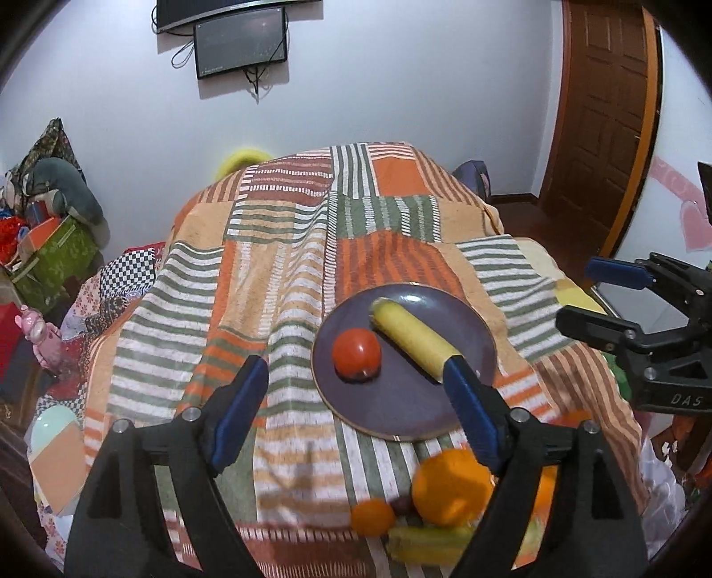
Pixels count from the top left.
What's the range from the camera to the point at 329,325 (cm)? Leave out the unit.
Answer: 30.1
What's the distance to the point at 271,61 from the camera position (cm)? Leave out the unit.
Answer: 80.1
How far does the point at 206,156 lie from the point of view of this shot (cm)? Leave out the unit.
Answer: 103.5
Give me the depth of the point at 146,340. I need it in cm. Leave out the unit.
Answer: 25.7
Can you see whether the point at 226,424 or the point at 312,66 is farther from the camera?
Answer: point at 312,66
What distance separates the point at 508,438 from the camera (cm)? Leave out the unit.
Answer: 6.2
